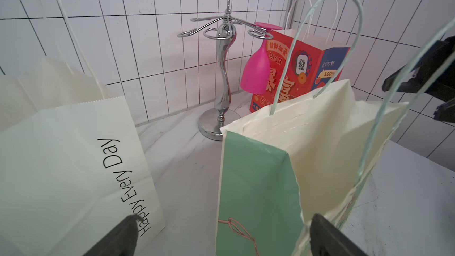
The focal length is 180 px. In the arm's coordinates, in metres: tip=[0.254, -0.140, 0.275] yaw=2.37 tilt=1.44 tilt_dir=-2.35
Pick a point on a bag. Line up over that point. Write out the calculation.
Bag: pixel (54, 177)
Spot straight below the gripper: below the picture
Error right in the picture ≈ -0.148 m
Error up in the picture ≈ 0.059 m
Picture right, in the arm's axes = (cos(yaw), sin(yaw)) = (cos(2.37), sin(2.37)) = (-0.717, 0.697)
Picture up, in the arm's axes = (-sin(yaw), cos(yaw)) = (-0.697, -0.717)
Move = error right · picture right + error up · picture up = -0.148 · (-0.717, 0.697) + 0.059 · (-0.697, -0.717) = (0.065, -0.145) m
New position = tip + move = (0.254, -0.140) + (0.065, -0.145) = (0.319, -0.285) m
Length of the move = √(0.065² + (-0.145)²) = 0.159 m
Lined up to begin with (within 0.02 m)? 0.159 ≥ 0.02, so no
